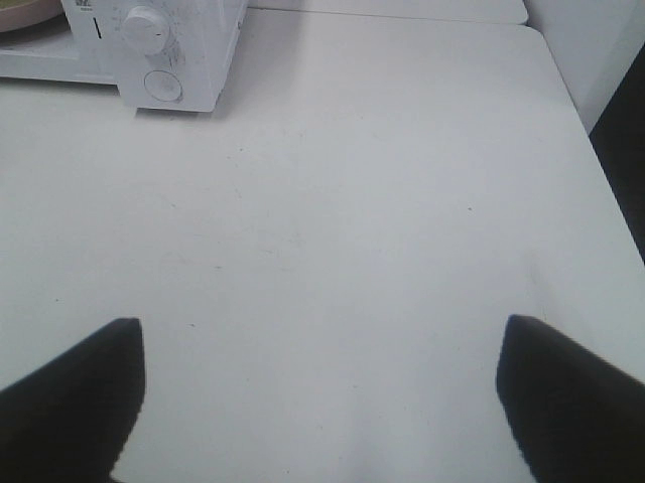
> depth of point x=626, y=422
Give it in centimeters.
7.7 centimeters
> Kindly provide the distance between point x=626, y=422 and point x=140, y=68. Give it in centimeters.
49.5 centimeters
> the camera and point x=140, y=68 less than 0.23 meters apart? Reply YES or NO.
NO
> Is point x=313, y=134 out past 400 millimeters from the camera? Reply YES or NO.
YES
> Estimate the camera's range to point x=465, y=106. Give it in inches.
23.0 inches
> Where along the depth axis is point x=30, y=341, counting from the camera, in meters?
0.375 meters
